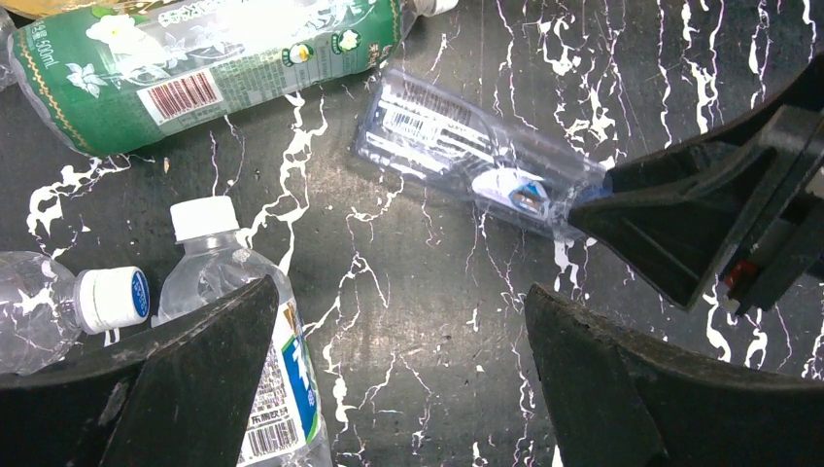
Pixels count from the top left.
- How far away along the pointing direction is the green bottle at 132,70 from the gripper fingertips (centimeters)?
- Approximately 9.2 centimeters.
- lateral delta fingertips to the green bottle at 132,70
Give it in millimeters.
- That's 119 millimeters left.
